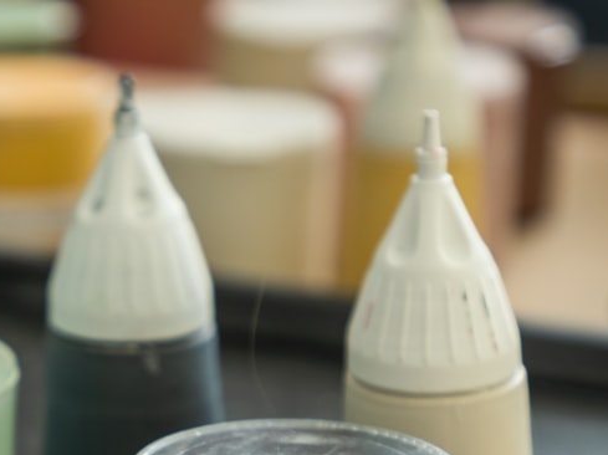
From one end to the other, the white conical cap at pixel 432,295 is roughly 6.2 cm.
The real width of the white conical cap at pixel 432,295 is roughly 3.3 cm.
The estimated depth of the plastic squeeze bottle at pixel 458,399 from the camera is 58.2 cm.
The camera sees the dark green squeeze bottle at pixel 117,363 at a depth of 62.0 cm.
